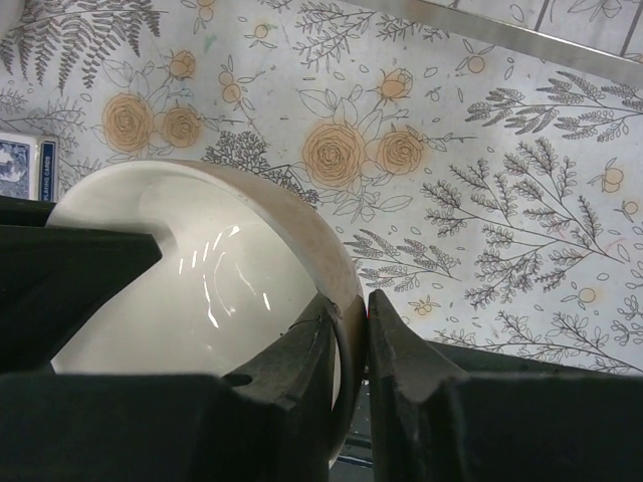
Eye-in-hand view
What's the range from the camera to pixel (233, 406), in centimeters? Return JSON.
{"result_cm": 4.0}
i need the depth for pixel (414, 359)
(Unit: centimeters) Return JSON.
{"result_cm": 8.4}
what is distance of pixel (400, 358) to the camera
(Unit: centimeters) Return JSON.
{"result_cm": 8.5}
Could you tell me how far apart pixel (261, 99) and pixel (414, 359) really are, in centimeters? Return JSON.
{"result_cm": 23.1}
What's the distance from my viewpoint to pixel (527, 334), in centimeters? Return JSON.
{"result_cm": 25.3}
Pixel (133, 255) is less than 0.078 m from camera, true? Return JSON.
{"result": false}
